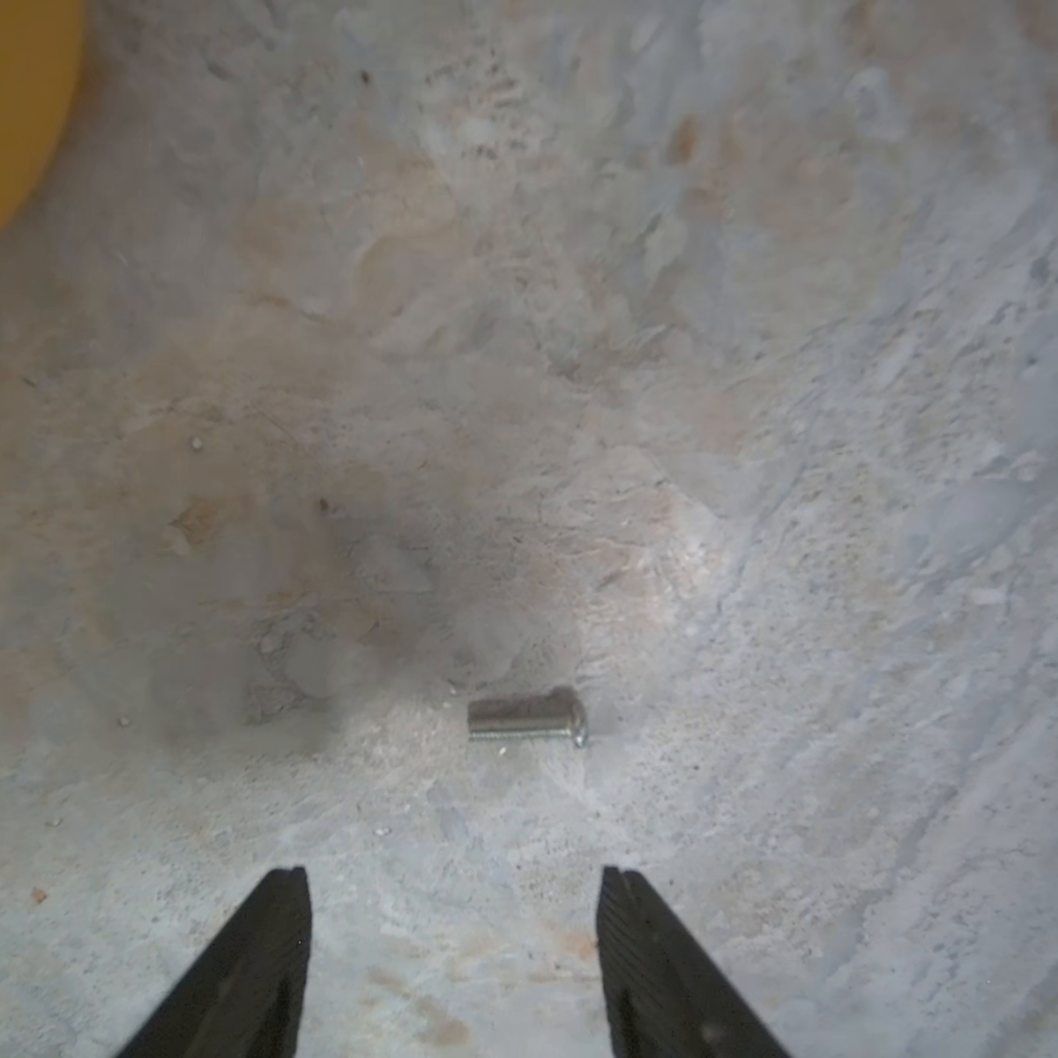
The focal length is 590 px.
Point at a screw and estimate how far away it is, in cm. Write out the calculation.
Position in the image: (542, 714)
Edges: (467, 709), (587, 717)
Span in pixels = sqrt((587 - 467)^2 + (717 - 709)^2) = 120 px
True span ≈ 2.2 cm
Depth = focal length * true span / span in pixels = 590 * 2.2 / 120 = 10.8 cm
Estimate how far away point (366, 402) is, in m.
0.09
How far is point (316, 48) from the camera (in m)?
0.08
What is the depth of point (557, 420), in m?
0.09
